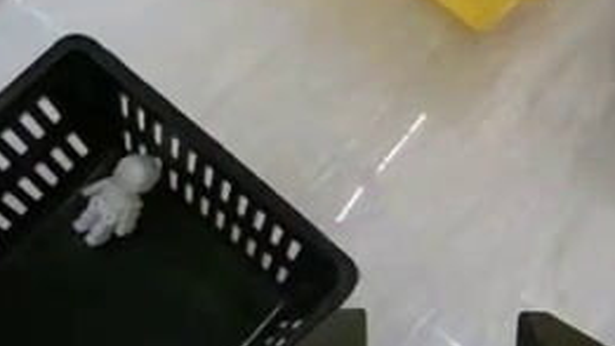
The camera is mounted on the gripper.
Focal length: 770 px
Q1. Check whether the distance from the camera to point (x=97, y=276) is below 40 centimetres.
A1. Yes

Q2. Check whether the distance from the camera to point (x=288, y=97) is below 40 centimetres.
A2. Yes

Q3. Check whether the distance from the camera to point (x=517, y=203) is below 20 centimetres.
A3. No

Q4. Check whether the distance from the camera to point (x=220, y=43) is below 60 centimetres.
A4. Yes

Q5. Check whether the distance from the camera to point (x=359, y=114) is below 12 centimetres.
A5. No

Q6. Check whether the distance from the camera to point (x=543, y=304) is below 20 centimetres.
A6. No

